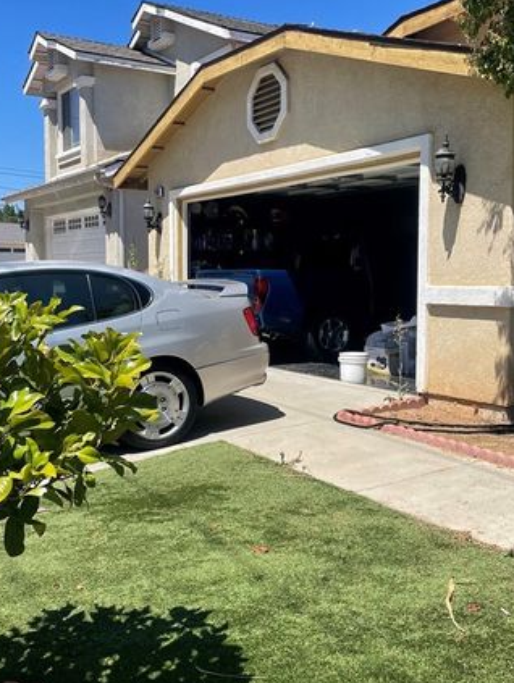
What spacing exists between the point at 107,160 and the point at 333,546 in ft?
47.3

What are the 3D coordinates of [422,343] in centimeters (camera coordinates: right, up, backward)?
(179, -2, -793)

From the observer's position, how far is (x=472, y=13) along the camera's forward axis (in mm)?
5649

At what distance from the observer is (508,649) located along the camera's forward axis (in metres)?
3.09

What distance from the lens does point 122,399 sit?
2313 mm

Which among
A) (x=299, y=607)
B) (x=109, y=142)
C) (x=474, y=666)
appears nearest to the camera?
(x=474, y=666)

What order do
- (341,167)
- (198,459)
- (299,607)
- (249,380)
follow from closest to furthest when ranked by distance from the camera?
(299,607) → (198,459) → (249,380) → (341,167)

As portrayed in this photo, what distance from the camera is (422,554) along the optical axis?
4.12m

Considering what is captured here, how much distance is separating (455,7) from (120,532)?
6.35 meters

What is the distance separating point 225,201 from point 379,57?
251 inches

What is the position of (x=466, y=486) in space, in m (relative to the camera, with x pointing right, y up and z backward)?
(1.53, -1.06, -5.35)

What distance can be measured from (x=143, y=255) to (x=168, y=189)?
273 cm

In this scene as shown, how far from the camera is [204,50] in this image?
16.3m

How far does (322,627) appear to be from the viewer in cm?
330

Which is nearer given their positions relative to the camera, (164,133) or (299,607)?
(299,607)

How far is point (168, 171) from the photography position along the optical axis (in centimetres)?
1265

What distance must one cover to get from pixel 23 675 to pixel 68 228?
16.2 meters

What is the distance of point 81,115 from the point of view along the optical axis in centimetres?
1764

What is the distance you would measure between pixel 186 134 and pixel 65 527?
8.64 m

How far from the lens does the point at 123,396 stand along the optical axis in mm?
2313

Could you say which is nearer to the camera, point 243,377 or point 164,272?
point 243,377

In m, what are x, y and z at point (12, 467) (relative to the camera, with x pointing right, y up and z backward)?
(-0.67, -0.34, -2.01)

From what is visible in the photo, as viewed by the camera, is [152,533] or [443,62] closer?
[152,533]
